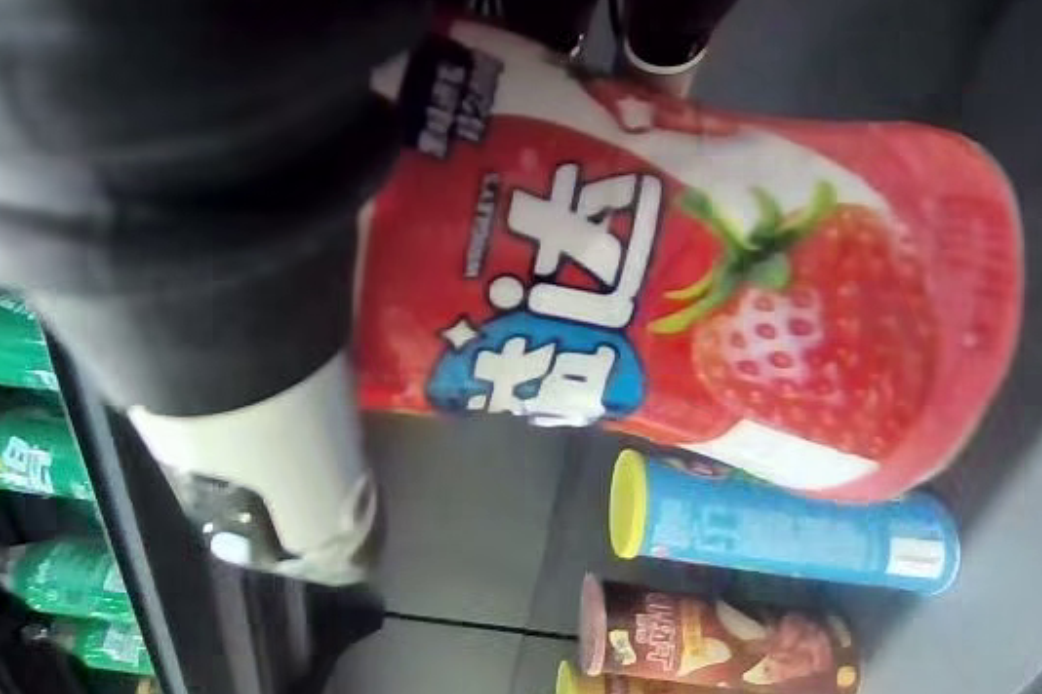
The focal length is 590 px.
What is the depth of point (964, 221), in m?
0.085
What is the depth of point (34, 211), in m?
0.052
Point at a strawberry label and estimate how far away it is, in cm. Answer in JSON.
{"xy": [781, 299], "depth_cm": 8.4}
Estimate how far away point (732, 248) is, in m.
0.083
